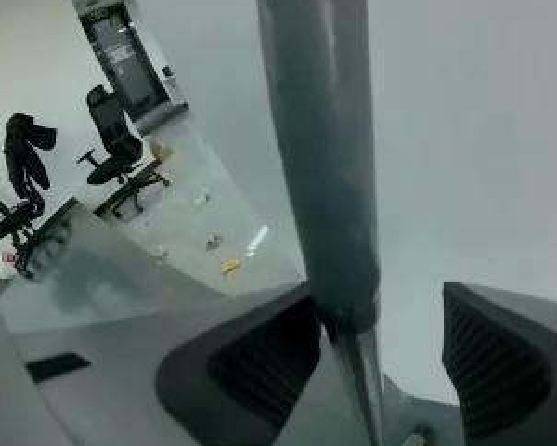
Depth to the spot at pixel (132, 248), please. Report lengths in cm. approximately 168 centimeters
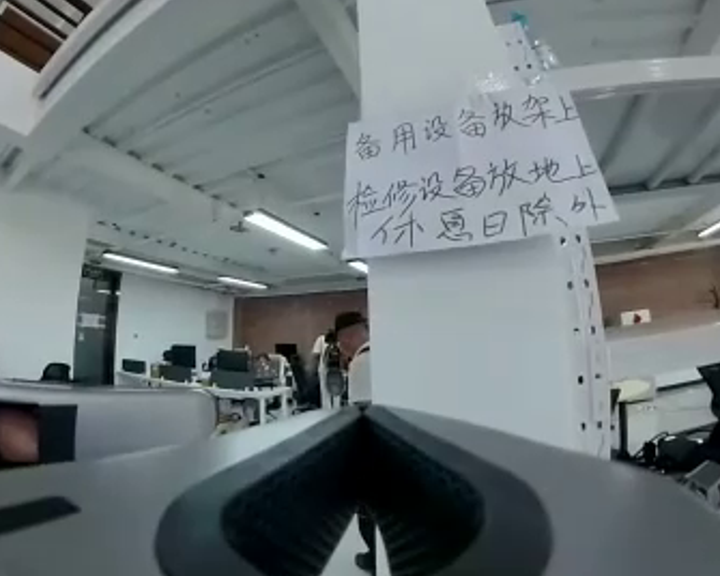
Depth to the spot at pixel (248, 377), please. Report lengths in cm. approximately 410 centimeters
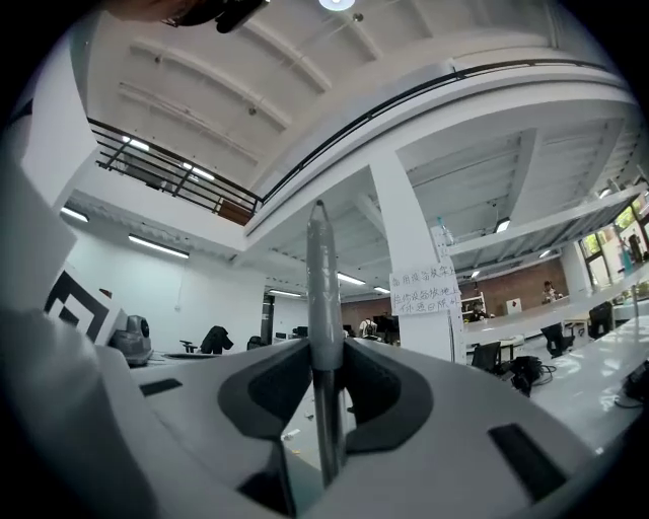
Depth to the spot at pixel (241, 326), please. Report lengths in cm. approximately 309 centimeters
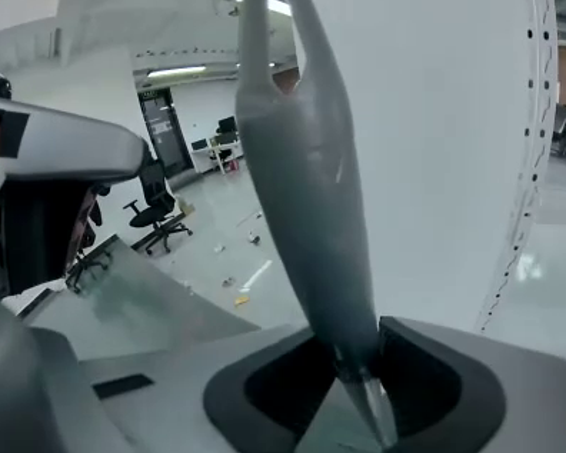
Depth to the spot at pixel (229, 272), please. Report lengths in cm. approximately 203 centimeters
